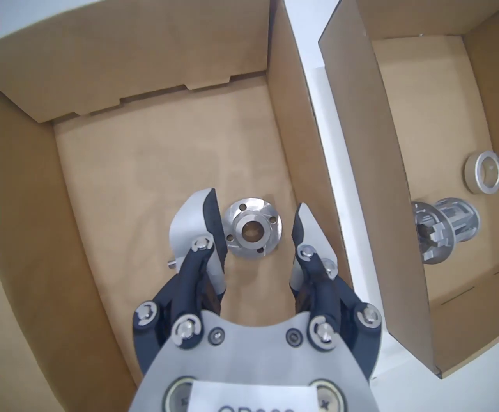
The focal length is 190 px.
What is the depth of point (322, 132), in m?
0.177
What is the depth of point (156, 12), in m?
0.094
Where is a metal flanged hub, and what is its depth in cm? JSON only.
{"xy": [252, 222], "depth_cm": 15.7}
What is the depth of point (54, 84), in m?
0.114
